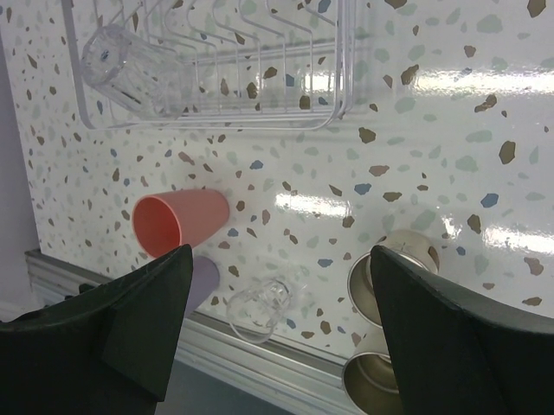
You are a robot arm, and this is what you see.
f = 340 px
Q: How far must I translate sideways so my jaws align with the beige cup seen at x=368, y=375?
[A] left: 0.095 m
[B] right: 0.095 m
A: B
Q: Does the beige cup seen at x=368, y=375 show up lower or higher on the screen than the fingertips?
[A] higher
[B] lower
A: B
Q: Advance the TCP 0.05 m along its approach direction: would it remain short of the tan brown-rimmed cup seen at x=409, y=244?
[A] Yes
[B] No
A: A
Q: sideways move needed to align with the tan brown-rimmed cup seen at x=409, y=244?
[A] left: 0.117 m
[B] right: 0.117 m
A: B
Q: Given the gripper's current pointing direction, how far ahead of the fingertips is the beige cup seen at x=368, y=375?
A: 0.019 m
